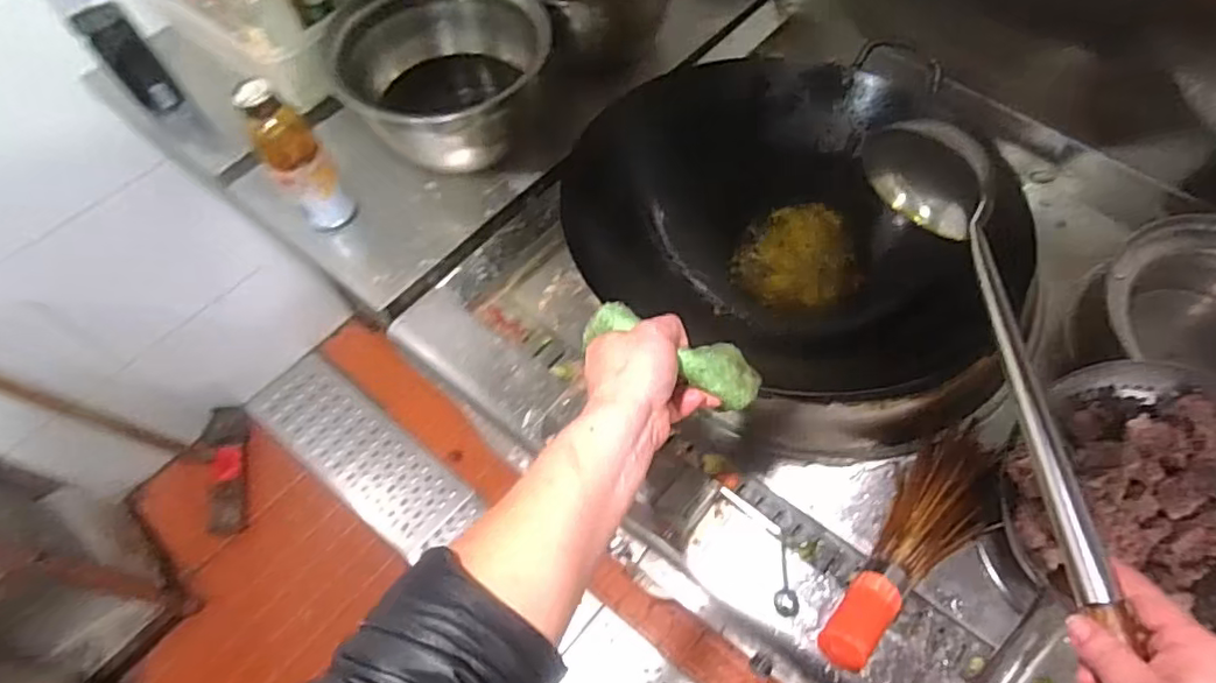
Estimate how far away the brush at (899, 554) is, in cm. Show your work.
Edge pixels: (985, 449), (817, 646)
Actual size parallel to the image plane: about 25.4 cm
Size in the image = sqrt((985 - 817)^2 + (646 - 449)^2) = 259 px
Focal length: about 690 px
Depth = focal length * actual size / size in the image = 690 * 25.4 / 259 = 67.7 cm
